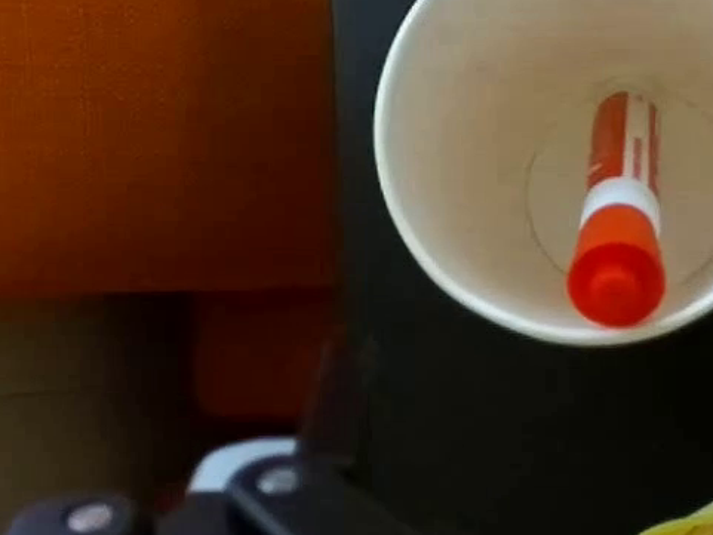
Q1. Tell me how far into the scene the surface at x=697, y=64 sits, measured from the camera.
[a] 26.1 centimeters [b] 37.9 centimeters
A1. [a] 26.1 centimeters

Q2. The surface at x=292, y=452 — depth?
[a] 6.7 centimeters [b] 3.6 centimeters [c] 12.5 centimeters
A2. [c] 12.5 centimeters

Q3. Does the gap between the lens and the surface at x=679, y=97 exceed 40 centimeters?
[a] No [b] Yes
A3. [a] No

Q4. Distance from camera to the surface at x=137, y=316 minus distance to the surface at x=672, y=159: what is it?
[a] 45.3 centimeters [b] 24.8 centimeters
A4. [a] 45.3 centimeters

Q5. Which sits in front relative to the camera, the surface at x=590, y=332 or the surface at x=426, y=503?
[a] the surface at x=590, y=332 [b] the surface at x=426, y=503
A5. [a] the surface at x=590, y=332

